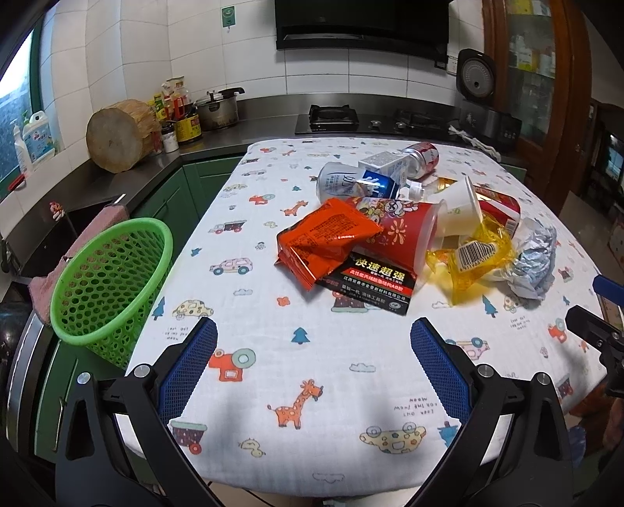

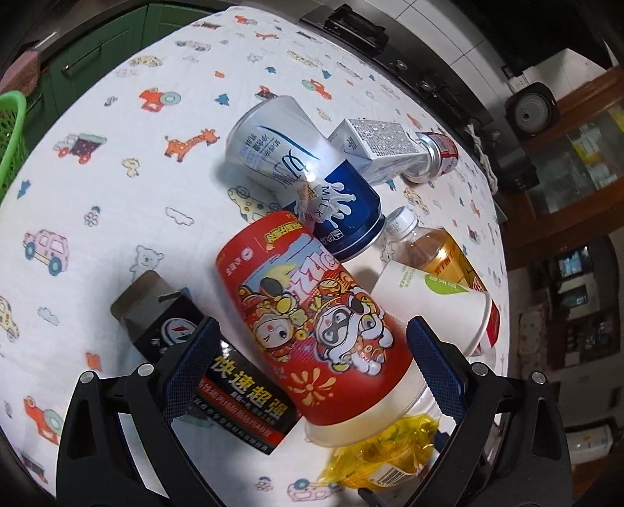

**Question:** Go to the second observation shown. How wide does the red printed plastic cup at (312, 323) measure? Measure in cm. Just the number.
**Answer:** 5.9

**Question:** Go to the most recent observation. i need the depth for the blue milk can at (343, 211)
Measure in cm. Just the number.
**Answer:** 13.3

